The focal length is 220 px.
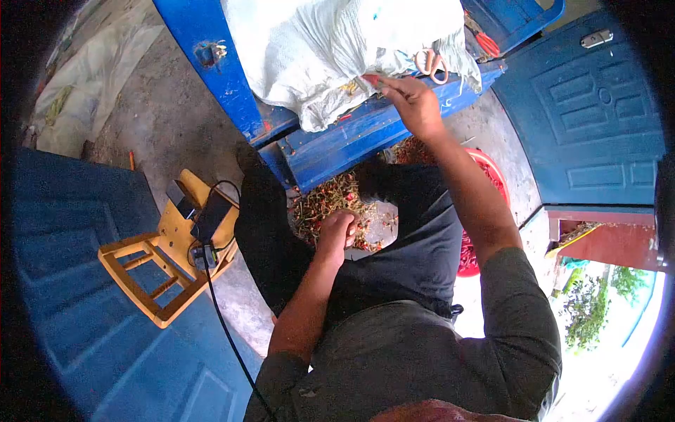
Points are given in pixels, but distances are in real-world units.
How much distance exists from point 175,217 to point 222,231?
0.187m

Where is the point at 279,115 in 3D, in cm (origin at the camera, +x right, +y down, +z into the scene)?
(-11.5, -17.1, 35.6)

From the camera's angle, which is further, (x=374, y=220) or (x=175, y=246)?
(x=374, y=220)

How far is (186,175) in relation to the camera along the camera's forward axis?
0.552 metres

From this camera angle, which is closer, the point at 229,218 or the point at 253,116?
the point at 253,116

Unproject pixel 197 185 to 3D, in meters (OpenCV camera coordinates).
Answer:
(-0.457, -0.074, 0.565)

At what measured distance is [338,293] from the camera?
43.4 centimetres

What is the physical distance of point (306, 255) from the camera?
0.507 m

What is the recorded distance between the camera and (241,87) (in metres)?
0.185

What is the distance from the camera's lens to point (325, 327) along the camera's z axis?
408mm

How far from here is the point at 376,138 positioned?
1.854 feet

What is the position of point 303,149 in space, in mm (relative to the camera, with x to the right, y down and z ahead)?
(-71, -108, 379)

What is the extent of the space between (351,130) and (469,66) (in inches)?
15.67

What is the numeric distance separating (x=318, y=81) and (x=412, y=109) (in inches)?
6.56

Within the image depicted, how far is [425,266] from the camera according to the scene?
46.5 centimetres

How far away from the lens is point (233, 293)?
852mm

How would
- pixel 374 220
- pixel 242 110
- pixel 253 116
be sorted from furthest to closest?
pixel 374 220, pixel 253 116, pixel 242 110

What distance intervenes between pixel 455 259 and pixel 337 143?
40.6 centimetres

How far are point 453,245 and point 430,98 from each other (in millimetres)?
351

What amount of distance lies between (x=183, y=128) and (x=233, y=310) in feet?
2.990

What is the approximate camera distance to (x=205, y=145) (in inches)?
31.73

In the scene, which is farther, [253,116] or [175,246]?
[175,246]

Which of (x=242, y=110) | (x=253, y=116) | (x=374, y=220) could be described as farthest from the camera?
(x=374, y=220)
